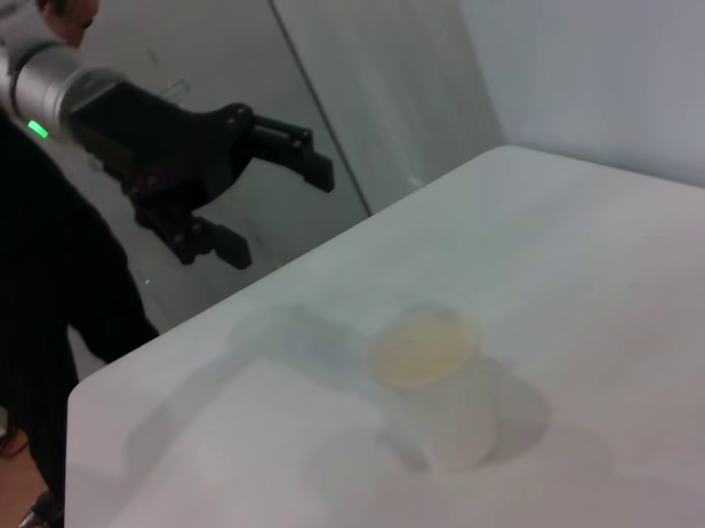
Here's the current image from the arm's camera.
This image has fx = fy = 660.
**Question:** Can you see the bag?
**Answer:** no

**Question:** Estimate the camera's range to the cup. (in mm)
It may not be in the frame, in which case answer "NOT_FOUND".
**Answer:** 372 millimetres

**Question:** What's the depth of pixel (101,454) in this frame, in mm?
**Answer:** 583 millimetres

